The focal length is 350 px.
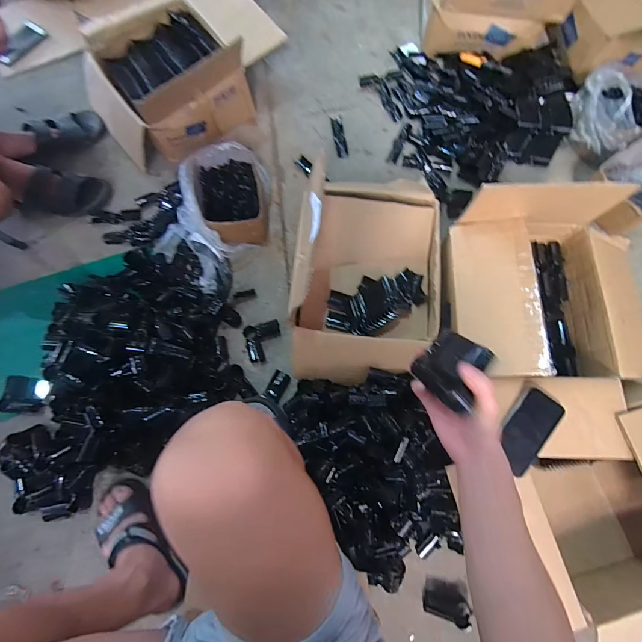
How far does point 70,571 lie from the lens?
27.13 inches

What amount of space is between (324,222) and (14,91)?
3.577 ft

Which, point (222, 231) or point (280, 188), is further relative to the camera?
point (280, 188)

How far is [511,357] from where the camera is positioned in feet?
1.982

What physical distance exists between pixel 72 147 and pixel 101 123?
0.103 m

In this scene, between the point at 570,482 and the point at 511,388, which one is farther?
the point at 570,482

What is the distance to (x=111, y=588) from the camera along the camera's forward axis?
0.521 metres

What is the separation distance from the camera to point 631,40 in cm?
80.2

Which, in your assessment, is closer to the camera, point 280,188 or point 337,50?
point 280,188

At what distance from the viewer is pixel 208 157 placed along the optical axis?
0.843m

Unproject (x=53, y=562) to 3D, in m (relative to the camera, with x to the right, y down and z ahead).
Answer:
(-0.527, 0.478, 0.697)

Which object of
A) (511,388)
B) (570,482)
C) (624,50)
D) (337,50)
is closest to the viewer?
(511,388)

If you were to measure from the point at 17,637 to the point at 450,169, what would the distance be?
1.124 meters

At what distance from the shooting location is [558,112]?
845 mm

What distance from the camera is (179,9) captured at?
925 millimetres

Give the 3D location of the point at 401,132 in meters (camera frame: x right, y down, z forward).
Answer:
(0.215, -0.503, 0.919)

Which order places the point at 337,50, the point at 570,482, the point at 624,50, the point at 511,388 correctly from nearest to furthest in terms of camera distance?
the point at 511,388 → the point at 570,482 → the point at 624,50 → the point at 337,50

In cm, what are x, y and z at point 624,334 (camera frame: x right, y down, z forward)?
(55.9, 2.6, 62.6)

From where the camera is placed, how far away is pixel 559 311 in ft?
2.424

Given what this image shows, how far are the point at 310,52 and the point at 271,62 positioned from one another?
0.389 ft

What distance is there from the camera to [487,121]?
853 mm

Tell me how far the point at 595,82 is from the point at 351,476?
104.0cm

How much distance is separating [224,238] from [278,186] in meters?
0.228
